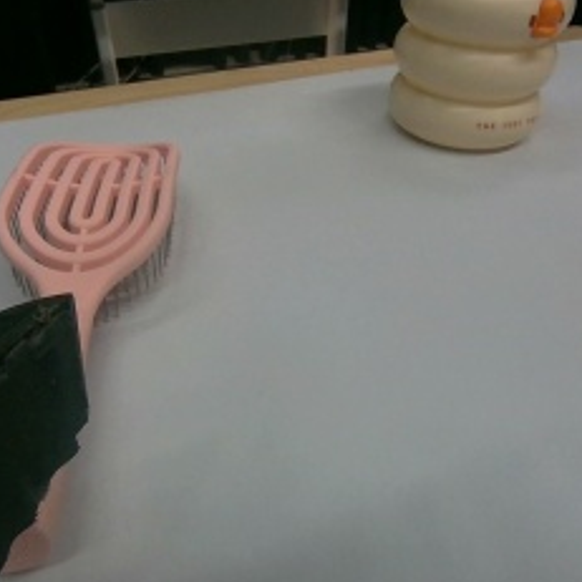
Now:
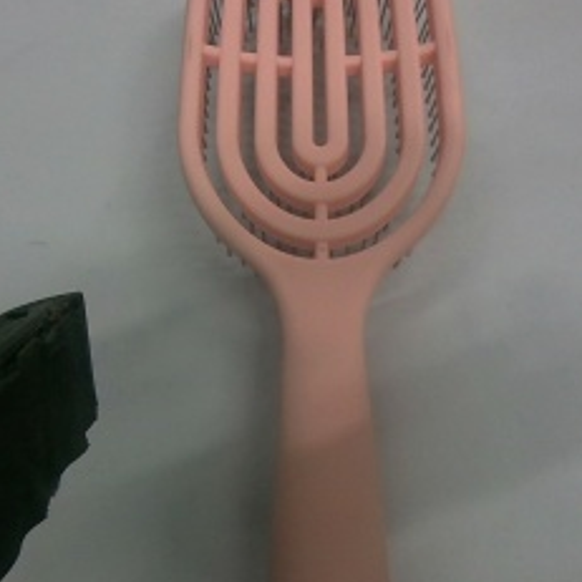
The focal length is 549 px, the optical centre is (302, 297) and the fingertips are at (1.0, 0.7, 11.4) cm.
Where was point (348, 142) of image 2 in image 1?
[103, 217]
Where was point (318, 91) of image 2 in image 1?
[91, 198]
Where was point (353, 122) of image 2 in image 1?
[109, 209]
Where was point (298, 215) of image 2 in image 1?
[65, 250]
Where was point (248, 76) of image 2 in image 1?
[49, 189]
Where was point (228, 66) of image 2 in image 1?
[37, 184]
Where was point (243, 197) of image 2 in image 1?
[32, 243]
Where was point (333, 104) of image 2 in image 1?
[99, 202]
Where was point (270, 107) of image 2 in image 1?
[59, 202]
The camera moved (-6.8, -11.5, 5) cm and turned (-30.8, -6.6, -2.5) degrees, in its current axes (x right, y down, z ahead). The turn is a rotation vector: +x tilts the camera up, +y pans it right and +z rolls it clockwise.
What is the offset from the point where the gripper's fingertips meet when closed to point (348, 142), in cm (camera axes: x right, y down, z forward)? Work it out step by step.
Same point in image 1: (103, 217)
Lens distortion: small
Corrected for the turn = (103, 217) rotated by (30.8, 6.6, 2.5) degrees = (142, -148)
Shift in y = -148 - 142 = -290 px
Pixels from centre = -148 - 297 = -445 px
Depth = (focal length * move down - pixels from centre * move ahead) / shift = (549 * (-11.5) - (-445) * 5) / (-290) = (-6313.5 - (-2225)) / (-290) = -4088.5 / (-290) = 14.1 cm
Right of the camera = (x - centre x) * depth / focal length = (348 - 302) * 14.1 / 549 = 1.2 cm
Down from the camera = (y - centre y) * depth / focal length = (142 - 297) * 14.1 / 549 = -4.0 cm
Offset = (right, down, depth) - fingertips = (1.2, -4.0, 14.1) - (1.0, 0.7, 11.4) = (0.2, -4.7, 2.7) cm
Between the fingers? no
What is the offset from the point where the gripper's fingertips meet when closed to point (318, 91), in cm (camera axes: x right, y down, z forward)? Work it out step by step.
Same point in image 1: (91, 198)
Lens distortion: small
Corrected for the turn = (91, 198) rotated by (30.8, 6.6, 2.5) degrees = (124, -178)
Shift in y = -178 - 91 = -269 px
Pixels from centre = -178 - 297 = -475 px
Depth = (focal length * move down - pixels from centre * move ahead) / shift = (549 * (-11.5) - (-475) * 5) / (-269) = (-6313.5 - (-2375)) / (-269) = -3938.5 / (-269) = 14.6 cm
Right of the camera = (x - centre x) * depth / focal length = (318 - 302) * 14.6 / 549 = 0.4 cm
Down from the camera = (y - centre y) * depth / focal length = (91 - 297) * 14.6 / 549 = -5.5 cm
Offset = (right, down, depth) - fingertips = (0.4, -5.5, 14.6) - (1.0, 0.7, 11.4) = (-0.6, -6.2, 3.2) cm
Between the fingers? no
